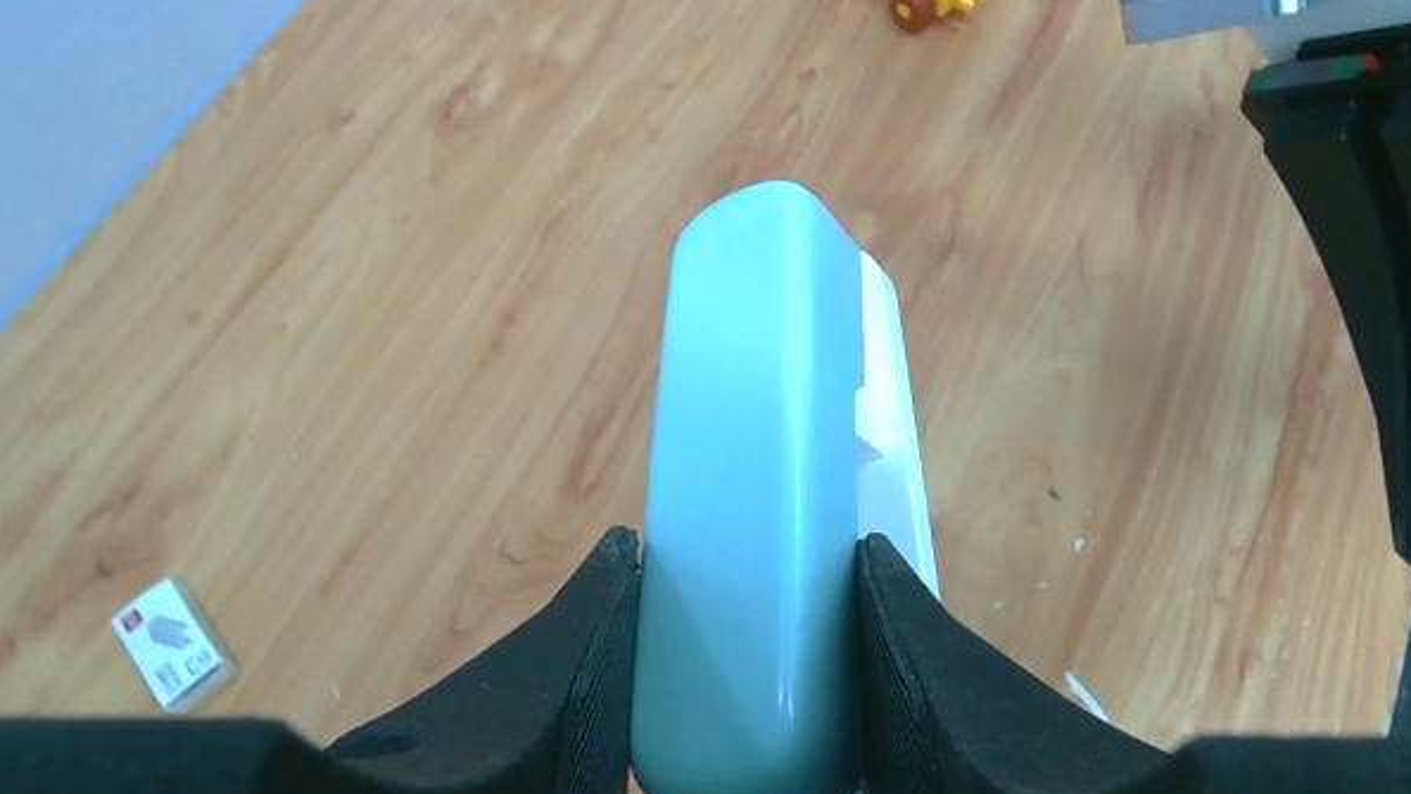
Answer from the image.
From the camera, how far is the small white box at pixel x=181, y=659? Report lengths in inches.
It's 17.7 inches away.
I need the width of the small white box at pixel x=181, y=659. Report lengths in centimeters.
roughly 3.3 centimeters
